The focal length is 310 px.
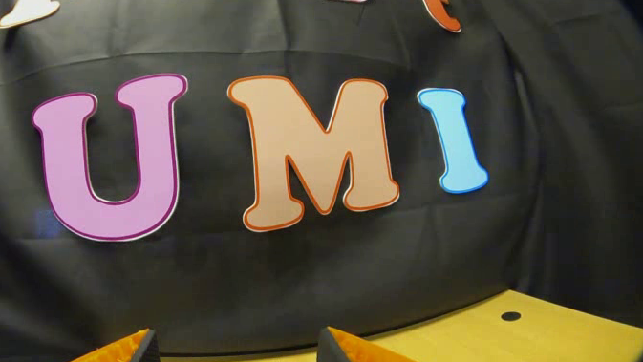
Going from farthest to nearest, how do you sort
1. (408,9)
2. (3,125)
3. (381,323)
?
1. (408,9)
2. (381,323)
3. (3,125)

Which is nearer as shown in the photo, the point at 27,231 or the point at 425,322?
the point at 27,231

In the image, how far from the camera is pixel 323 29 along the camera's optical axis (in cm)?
62.4

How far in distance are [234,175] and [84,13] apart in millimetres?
539

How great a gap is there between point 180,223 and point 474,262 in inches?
27.74

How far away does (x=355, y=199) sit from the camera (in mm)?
602

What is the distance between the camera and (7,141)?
0.342 meters

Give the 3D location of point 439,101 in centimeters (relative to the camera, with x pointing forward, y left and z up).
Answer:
(71.1, -30.5, 22.2)

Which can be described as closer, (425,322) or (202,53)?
(202,53)

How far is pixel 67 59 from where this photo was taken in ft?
1.318

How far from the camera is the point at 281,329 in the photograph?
555 millimetres

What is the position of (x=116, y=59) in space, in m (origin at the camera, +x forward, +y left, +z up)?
(0.444, 0.369, 0.277)

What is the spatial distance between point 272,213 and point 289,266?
0.415 ft

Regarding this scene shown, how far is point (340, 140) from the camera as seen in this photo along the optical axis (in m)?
0.596

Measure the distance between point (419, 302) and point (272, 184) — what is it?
0.457 m

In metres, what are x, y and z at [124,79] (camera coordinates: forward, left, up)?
(0.451, 0.347, 0.224)

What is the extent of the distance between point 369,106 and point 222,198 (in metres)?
0.371

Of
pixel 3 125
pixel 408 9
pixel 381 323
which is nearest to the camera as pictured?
pixel 3 125

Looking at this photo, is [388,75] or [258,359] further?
[388,75]

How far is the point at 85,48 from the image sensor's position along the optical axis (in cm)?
41.9

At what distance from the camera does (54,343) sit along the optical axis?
1.174 feet

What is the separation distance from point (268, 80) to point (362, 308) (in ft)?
1.800

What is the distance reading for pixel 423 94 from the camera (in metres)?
0.695
